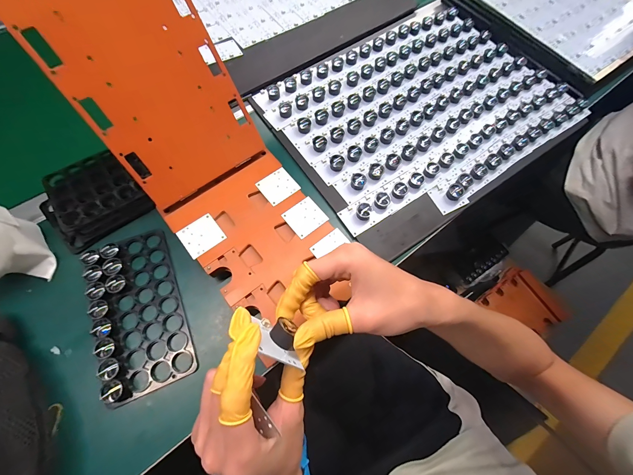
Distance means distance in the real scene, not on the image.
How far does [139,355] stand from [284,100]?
435mm

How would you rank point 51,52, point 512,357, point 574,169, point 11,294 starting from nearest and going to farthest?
1. point 51,52
2. point 512,357
3. point 11,294
4. point 574,169

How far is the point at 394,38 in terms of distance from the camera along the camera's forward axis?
53.7 cm

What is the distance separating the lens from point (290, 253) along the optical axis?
349 millimetres

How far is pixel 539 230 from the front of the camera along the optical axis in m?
1.189

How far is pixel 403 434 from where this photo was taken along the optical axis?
0.405 metres

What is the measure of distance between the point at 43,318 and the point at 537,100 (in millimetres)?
813

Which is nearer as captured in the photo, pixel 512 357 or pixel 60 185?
pixel 512 357

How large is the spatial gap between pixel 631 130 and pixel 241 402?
0.914 meters

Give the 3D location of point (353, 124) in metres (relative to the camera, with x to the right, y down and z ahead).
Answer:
(0.060, -0.182, 0.446)

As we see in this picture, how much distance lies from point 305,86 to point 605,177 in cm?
69.9

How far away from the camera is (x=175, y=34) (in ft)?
0.976

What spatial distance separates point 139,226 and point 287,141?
0.253 m

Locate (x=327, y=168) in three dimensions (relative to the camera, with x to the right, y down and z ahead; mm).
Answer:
(18, -108, 431)

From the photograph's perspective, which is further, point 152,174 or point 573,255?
point 573,255

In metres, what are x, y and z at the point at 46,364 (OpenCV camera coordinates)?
(-0.306, 0.144, 0.313)

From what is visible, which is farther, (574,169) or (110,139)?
(574,169)

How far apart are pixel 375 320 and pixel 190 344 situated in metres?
0.239

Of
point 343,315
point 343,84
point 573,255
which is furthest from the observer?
point 573,255

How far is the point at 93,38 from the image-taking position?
0.874 ft

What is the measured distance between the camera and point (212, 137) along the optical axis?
0.352 metres

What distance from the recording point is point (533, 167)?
68.9cm

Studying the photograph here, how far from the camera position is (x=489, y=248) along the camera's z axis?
930mm
